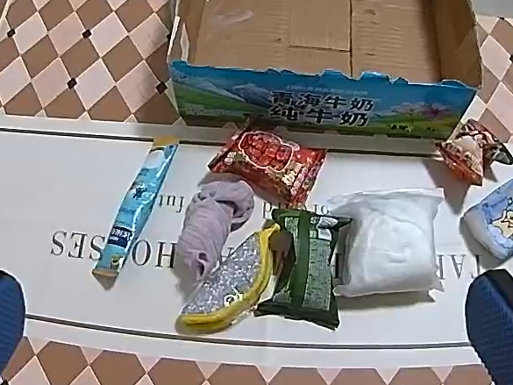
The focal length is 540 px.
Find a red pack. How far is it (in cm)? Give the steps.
Location: (267, 164)
Opposite edges: (224, 145), (314, 183)
Size in the image = √((314 − 224)² + (183 − 145)²) = 98 px
Physical size ≈ 10.5 cm
Depth = focal length × physical size / size in the image = 540 × 10.5 / 98 = 57.9 cm
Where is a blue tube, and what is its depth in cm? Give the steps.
Location: (137, 203)
Opposite edges: (103, 278), (165, 146)
Size in the image = √((165 − 103)² + (278 − 146)²) = 146 px
Physical size ≈ 15.9 cm
Depth = focal length × physical size / size in the image = 540 × 15.9 / 146 = 58.8 cm
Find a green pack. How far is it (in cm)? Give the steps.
Location: (306, 265)
Opposite edges: (297, 319), (315, 212)
Size in the image = √((315 − 297)² + (319 − 212)²) = 109 px
Physical size ≈ 10.7 cm
Depth = focal length × physical size / size in the image = 540 × 10.7 / 109 = 53.0 cm
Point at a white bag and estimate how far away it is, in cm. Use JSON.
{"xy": [389, 243], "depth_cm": 50.0}
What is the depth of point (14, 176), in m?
0.597
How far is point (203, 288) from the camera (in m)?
0.510
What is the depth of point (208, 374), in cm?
48.3
